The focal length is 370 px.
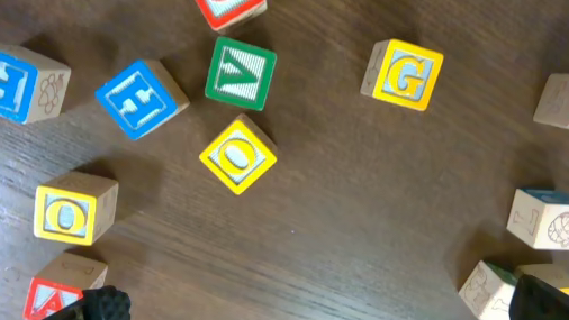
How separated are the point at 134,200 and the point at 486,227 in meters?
0.23

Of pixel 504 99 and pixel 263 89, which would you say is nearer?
pixel 263 89

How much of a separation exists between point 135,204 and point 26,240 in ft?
0.24

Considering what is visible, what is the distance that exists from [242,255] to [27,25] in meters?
0.18

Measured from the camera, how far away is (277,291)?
0.25m

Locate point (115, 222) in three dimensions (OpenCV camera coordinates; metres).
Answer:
(-0.107, 0.040, 0.237)

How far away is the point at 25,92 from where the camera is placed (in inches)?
7.30

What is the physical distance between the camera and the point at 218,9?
17.9 cm

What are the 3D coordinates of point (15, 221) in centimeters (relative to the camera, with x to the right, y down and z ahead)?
(-16.7, 3.9, 23.6)

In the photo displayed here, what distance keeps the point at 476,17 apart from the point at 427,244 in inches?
5.79

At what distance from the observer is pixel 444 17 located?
21.0 centimetres

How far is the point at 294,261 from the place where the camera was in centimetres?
24.5

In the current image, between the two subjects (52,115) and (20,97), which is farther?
(52,115)

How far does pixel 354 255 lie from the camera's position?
0.804ft

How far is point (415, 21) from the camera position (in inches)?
8.26

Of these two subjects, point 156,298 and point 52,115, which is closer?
point 52,115

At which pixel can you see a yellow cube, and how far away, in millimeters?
(70, 211), 202 millimeters

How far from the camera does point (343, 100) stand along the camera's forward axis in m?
0.22
